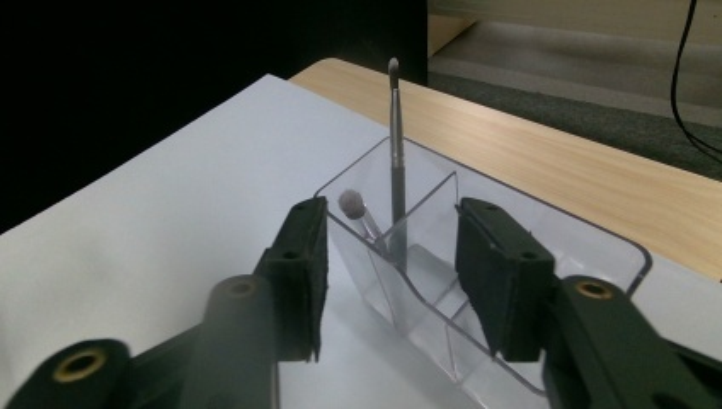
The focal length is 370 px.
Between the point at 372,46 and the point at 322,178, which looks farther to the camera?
the point at 372,46

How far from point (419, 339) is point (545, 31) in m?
1.885

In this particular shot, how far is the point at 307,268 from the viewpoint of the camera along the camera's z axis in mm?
72

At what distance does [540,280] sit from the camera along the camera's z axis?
0.236 ft

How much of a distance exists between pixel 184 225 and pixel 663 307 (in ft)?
1.197

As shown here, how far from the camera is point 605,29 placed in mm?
1123

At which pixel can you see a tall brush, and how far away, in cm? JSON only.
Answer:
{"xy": [395, 144], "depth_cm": 19.4}

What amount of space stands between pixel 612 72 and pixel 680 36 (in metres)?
0.375

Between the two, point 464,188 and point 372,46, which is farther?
point 372,46

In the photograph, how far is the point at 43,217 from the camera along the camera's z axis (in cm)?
41.9

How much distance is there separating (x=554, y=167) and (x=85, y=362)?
0.339 meters

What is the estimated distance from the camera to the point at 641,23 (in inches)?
41.25

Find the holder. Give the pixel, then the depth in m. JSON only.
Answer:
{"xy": [547, 212], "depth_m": 0.147}

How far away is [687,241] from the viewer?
24.6cm

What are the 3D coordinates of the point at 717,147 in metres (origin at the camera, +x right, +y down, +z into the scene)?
(1.029, -0.161, 1.060)

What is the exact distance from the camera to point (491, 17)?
4.483 feet

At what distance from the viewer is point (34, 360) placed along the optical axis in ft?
0.927

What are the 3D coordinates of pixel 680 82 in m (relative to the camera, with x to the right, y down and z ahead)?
(1.081, -0.407, 1.241)

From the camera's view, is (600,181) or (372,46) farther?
(372,46)
